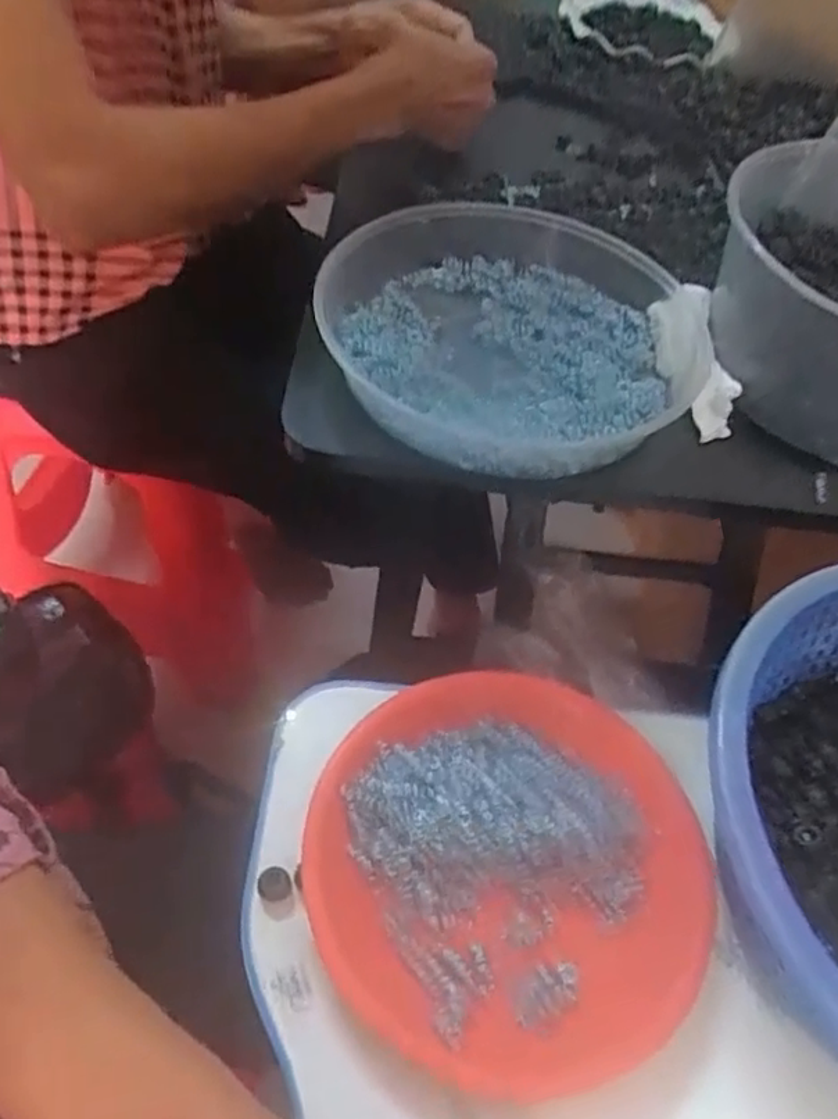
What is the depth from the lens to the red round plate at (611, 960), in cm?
40.4
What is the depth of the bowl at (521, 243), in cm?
49.9
